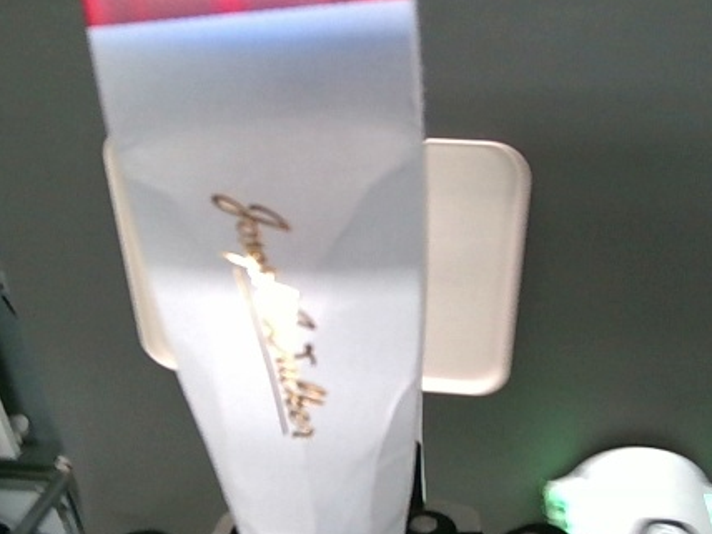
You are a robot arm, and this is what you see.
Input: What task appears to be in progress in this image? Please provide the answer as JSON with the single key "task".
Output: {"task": "holding or moving a white item with gold lettering above a pale rectangular tray"}
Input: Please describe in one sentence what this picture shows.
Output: A white item with gold script and a red edge at the top is seen in front of a pale rectangular tray on a dark grey surface, with a rounded white object glowing green in the lower right corner.
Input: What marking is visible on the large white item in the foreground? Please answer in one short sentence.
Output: It bears shiny, gold-coloured script lettering.
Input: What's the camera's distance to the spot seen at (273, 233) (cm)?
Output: 7.0
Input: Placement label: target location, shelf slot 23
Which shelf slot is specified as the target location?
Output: Shelf slot 23
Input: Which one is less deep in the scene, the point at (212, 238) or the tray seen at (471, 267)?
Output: point at (212, 238)
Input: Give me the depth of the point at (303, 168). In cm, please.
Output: 6.8
